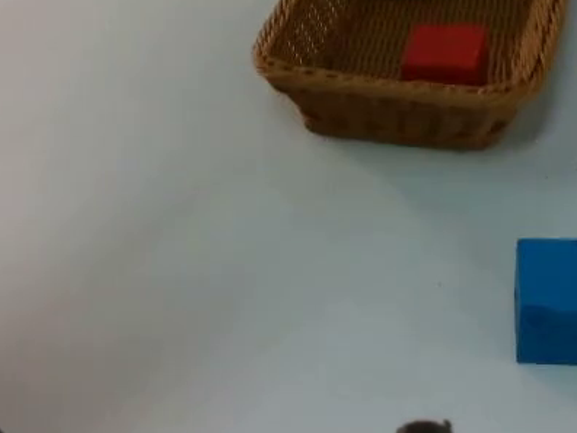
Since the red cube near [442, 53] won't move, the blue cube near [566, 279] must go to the left in the image to meet it.
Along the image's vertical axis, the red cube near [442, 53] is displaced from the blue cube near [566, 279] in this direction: up.
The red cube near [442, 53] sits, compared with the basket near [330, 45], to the right in the photo.
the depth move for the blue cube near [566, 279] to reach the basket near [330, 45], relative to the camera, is farther
